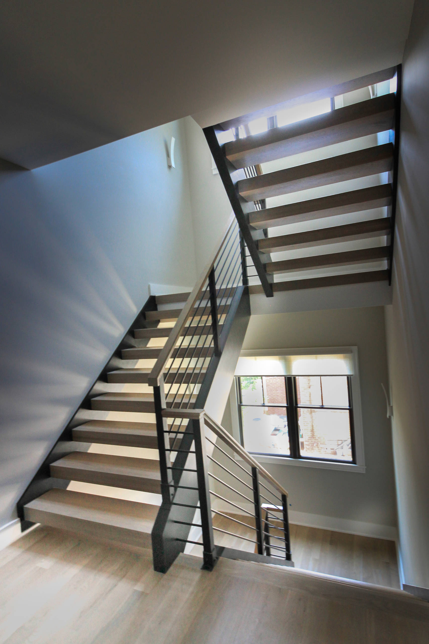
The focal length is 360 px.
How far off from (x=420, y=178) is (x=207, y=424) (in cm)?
156

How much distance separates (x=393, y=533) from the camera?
4527 millimetres

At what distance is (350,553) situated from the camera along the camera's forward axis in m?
4.38

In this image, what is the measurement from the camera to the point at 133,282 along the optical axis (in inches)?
153

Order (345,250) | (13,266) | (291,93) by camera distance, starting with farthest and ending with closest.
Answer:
(345,250), (13,266), (291,93)

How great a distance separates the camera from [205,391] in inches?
103

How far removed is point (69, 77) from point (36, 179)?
132 centimetres

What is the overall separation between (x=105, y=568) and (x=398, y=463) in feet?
9.18

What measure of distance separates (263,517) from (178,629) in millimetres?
4014

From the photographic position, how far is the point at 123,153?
381 centimetres

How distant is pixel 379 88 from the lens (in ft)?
10.7

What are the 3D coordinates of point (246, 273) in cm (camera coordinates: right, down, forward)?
(32, -48, 361)

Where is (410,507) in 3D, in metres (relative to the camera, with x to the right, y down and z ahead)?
(1.44, 1.36, 2.67)

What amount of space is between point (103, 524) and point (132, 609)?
548mm

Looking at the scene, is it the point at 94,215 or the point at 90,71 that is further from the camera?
the point at 94,215

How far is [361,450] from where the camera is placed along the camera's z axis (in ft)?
15.5

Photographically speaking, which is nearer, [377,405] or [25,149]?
[25,149]

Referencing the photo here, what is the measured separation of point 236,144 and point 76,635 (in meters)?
2.76

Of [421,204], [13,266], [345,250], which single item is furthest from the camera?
[345,250]

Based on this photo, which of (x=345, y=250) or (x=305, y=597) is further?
(x=345, y=250)

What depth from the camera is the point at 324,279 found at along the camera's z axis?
10.9 ft

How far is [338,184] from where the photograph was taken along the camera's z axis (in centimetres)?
456

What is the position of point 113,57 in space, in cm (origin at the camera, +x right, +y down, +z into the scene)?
(-41, -107, 146)
